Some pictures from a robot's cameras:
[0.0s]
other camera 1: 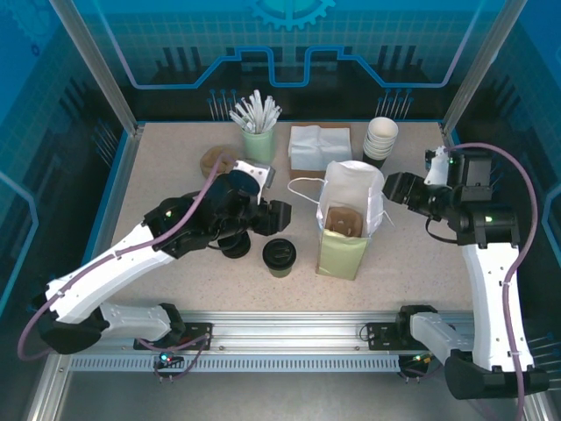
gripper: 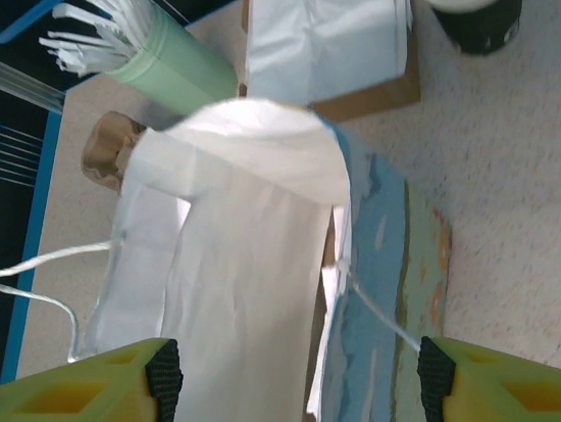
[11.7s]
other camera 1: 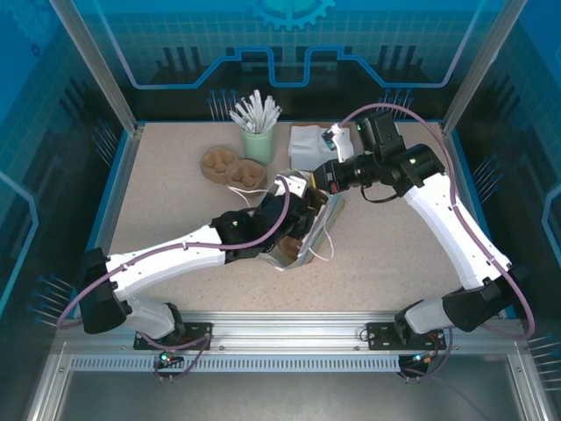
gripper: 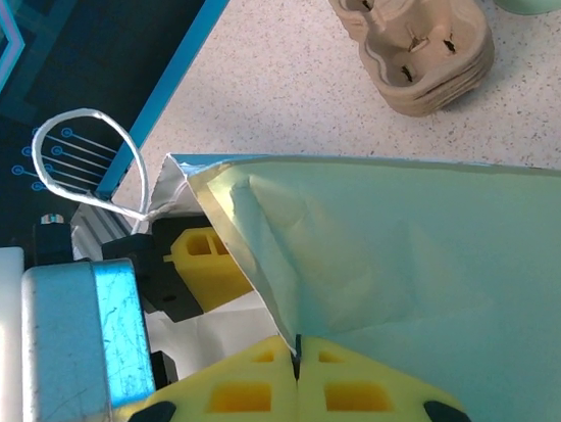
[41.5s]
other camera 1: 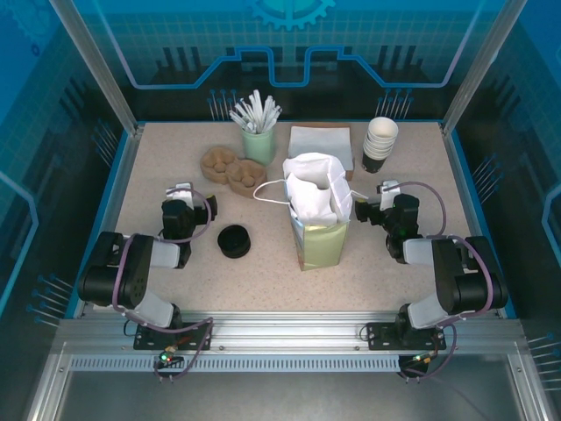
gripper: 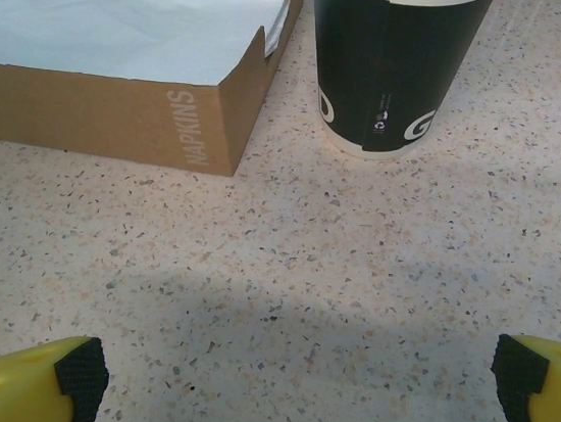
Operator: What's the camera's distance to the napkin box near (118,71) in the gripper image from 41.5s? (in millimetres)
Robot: roughly 197 millimetres
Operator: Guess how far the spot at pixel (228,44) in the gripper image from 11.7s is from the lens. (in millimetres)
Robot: roughly 642 millimetres
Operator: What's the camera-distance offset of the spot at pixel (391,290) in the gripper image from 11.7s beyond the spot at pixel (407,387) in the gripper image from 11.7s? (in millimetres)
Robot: roughly 56 millimetres
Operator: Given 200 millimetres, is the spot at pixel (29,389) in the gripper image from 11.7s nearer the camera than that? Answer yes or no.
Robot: yes
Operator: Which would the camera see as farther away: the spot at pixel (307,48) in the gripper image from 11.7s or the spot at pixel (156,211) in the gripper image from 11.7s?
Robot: the spot at pixel (307,48) in the gripper image from 11.7s
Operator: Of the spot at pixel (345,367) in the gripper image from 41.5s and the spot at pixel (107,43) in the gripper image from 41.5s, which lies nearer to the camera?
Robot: the spot at pixel (345,367) in the gripper image from 41.5s
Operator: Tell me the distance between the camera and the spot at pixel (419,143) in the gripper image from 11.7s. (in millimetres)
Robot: roughly 419 millimetres
